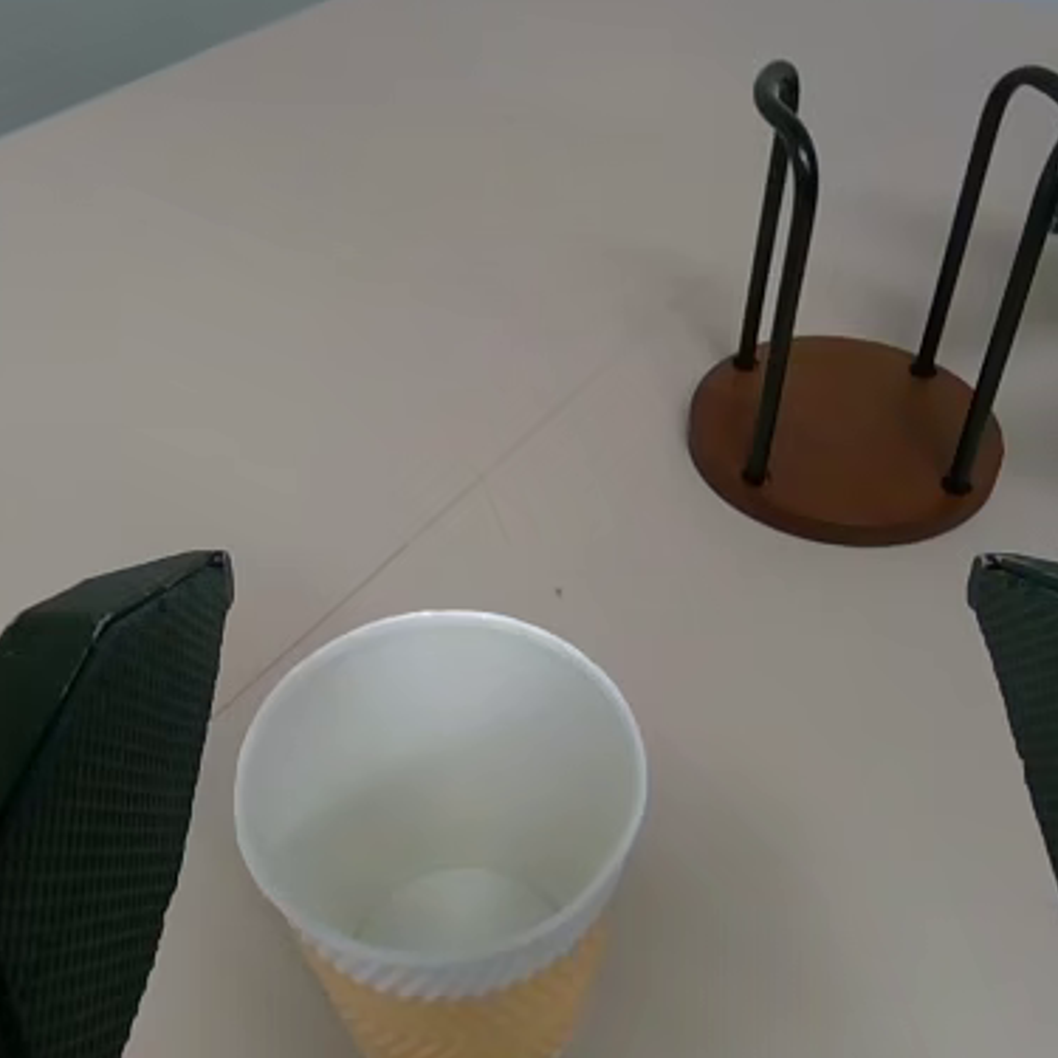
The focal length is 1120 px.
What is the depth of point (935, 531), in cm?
35.1
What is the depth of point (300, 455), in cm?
40.5
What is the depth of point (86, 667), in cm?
7.2
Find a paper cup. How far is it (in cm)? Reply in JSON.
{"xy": [441, 774], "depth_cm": 24.2}
